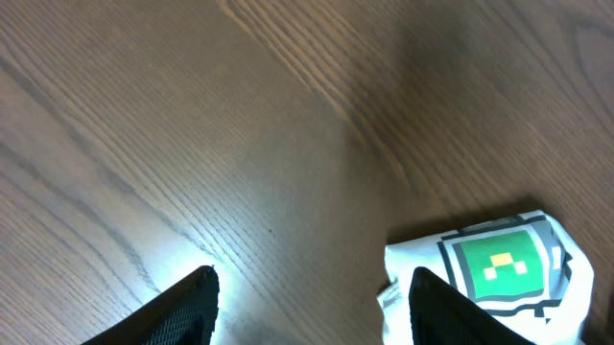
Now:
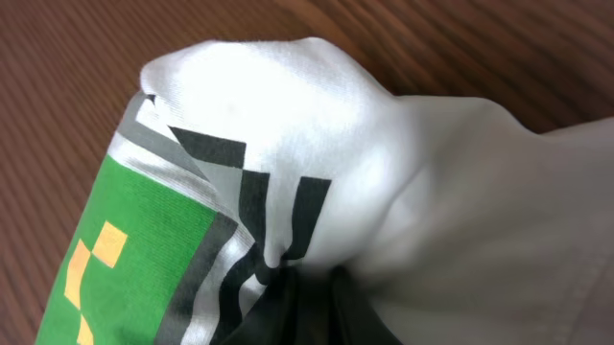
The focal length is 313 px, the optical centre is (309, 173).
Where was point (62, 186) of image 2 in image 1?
[79, 57]
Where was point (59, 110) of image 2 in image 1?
[64, 19]
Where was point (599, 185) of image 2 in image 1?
[297, 44]
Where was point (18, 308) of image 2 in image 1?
[73, 111]
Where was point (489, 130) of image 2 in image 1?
[262, 25]
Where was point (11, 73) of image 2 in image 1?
out of view
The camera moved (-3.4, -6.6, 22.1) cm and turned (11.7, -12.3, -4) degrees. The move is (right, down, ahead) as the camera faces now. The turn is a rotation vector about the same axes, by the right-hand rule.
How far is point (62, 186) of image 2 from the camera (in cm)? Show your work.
Match in image 1: (79, 57)
Lens distortion: small
Corrected for the turn = (79, 57) rotated by (-11.7, 12.3, 4) degrees = (183, 123)
Disparity in x = 183 − 62 = 121 px
Pixels from centre = 183 − 309 = -126 px
Depth = (focal length × move right − pixels from centre × move ahead) ÷ disparity = (313 × (-3.4) − (-126) × 22.1) ÷ 121 = (-1064.2 − (-2784.6)) ÷ 121 = 1720.4 ÷ 121 = 14.2 cm
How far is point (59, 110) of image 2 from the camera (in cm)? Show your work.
Match in image 1: (64, 19)
Lens distortion: small
Corrected for the turn = (64, 19) rotated by (-11.7, 12.3, 4) degrees = (177, 94)
Disparity in x = 177 − 59 = 118 px
Pixels from centre = 177 − 309 = -132 px
Depth = (focal length × move right − pixels from centre × move ahead) ÷ disparity = (313 × (-3.4) − (-132) × 22.1) ÷ 118 = (-1064.2 − (-2917.2)) ÷ 118 = 1853 ÷ 118 = 15.7 cm
